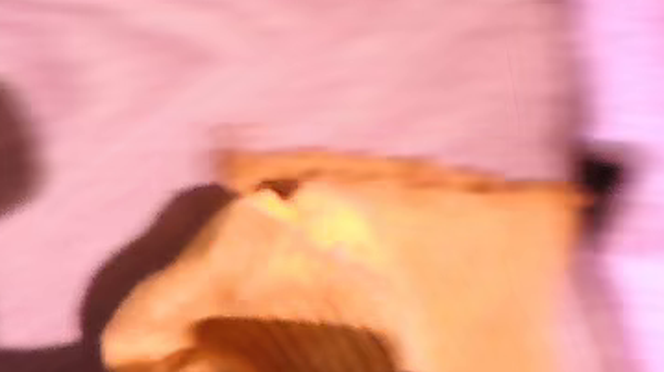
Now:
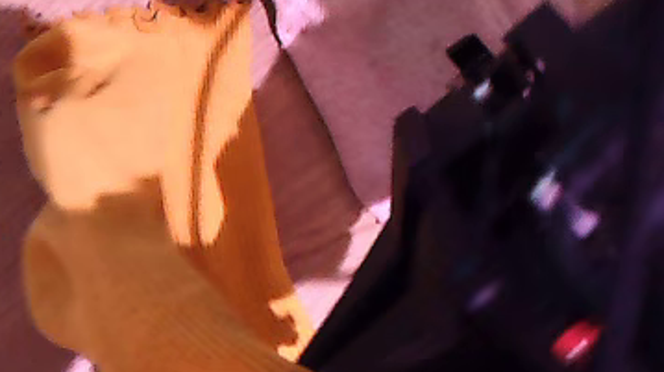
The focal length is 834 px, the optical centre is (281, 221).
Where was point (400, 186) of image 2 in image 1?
moved
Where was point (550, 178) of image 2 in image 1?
out of view
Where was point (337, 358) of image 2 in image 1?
moved
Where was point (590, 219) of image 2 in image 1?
out of view
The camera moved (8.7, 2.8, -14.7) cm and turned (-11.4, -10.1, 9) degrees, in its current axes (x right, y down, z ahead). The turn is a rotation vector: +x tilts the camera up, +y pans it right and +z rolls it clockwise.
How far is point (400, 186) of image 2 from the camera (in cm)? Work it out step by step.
In image 1: it moved, so can't triangulate
Estimated depth ≈ 19.7 cm
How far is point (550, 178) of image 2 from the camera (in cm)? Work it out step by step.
In image 1: out of view, so can't triangulate
Estimated depth ≈ 16.5 cm
